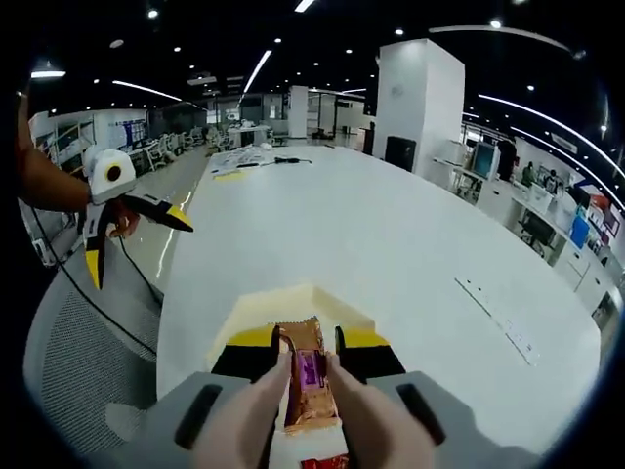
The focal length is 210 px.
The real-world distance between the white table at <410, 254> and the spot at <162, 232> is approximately 2.58 m.
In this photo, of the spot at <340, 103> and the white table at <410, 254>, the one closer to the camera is the white table at <410, 254>.
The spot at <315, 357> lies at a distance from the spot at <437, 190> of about 1.07 m.
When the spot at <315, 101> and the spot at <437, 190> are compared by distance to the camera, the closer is the spot at <437, 190>.
